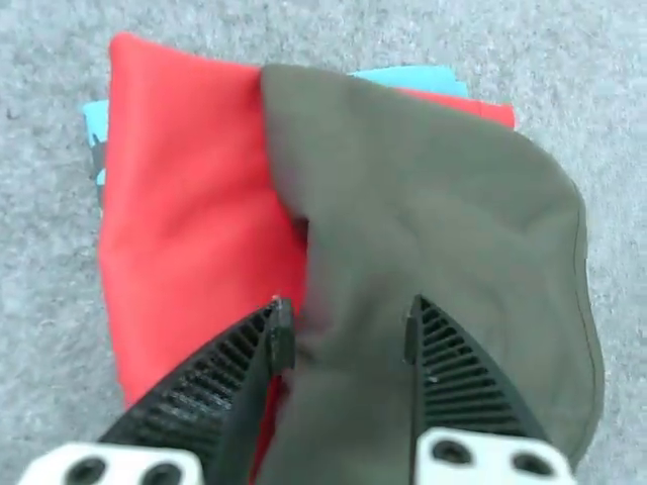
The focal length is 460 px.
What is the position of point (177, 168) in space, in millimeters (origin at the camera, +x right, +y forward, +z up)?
(-42, 142, 21)

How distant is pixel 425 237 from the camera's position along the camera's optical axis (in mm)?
166

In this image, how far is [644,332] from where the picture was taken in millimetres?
309

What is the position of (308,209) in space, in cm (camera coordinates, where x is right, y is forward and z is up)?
(-0.1, 14.4, 0.9)

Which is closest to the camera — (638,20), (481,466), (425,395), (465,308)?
(481,466)

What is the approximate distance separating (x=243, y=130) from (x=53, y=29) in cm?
7.3

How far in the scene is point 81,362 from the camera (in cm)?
14.8

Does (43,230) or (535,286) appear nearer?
(43,230)

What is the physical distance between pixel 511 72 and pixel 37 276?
0.876 feet

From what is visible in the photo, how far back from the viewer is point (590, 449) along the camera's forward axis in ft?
0.873

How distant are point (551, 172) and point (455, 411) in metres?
0.140

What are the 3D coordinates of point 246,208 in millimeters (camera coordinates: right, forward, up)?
(-22, 154, 10)

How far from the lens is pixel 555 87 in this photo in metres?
0.295

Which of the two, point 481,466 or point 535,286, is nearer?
point 481,466

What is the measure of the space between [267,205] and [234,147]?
2.3cm

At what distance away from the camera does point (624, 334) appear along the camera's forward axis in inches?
11.70

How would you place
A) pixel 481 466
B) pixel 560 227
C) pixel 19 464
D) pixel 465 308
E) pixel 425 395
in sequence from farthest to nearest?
1. pixel 560 227
2. pixel 465 308
3. pixel 19 464
4. pixel 425 395
5. pixel 481 466

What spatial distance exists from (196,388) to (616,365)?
0.294m

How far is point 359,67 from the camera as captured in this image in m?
0.219

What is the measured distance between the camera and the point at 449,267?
0.554 feet

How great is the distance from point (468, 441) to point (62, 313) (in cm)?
12.8

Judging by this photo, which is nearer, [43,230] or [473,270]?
[43,230]

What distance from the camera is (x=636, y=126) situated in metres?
0.339
